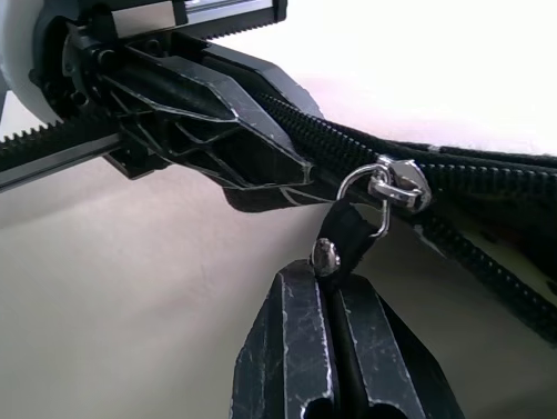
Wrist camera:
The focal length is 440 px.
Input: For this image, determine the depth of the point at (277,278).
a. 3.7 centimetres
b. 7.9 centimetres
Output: b.
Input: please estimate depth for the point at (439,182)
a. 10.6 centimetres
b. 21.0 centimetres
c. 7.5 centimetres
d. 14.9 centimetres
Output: c.
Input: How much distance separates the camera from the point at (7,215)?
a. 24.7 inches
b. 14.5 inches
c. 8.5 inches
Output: c.
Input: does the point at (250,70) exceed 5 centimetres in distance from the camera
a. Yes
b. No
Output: a.
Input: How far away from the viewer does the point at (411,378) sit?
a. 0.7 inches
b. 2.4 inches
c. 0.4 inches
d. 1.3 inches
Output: b.
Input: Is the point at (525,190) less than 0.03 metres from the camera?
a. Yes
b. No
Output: b.
